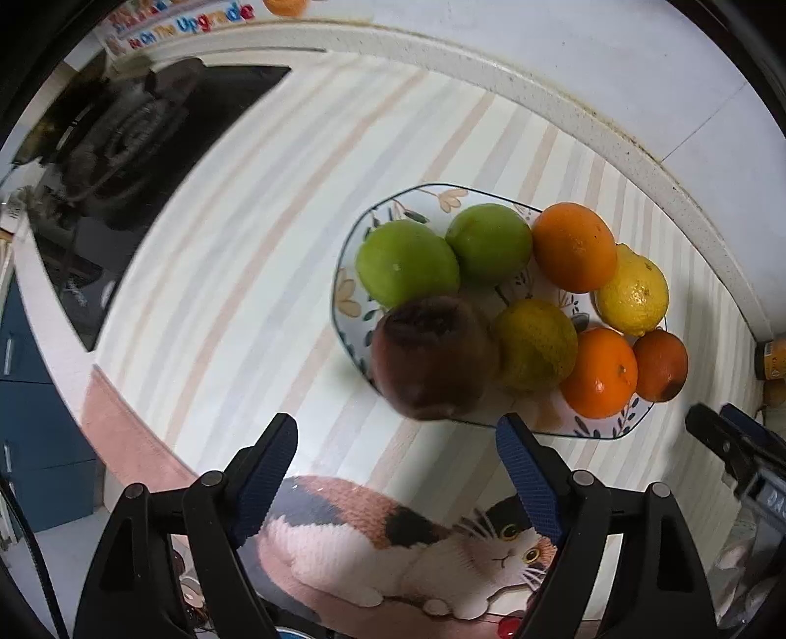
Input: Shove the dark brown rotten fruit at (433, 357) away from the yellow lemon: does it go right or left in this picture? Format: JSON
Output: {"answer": "left"}
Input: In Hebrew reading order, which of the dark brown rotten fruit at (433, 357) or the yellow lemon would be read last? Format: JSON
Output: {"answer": "the dark brown rotten fruit"}
